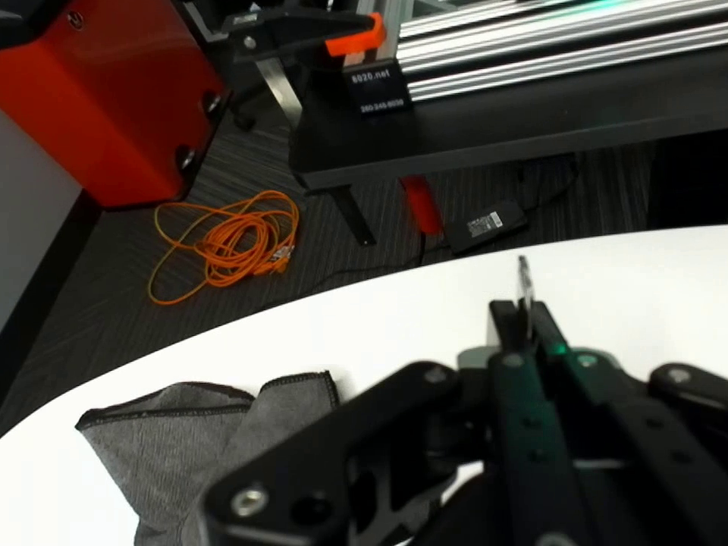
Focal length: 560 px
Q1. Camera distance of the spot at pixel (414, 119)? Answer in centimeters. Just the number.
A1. 37.5

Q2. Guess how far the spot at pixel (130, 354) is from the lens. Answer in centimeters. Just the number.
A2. 153.0

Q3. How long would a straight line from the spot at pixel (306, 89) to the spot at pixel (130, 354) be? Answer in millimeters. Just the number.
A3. 1288

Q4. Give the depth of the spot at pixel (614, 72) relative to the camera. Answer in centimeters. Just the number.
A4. 33.6

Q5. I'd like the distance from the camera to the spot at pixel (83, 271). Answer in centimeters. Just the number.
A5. 180.4

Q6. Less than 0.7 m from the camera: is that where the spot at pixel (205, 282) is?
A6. Nope

